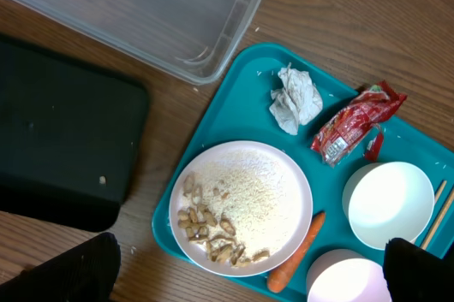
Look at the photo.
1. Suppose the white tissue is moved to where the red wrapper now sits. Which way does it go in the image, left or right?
Right.
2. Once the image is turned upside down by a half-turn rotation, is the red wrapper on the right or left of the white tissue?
Left.
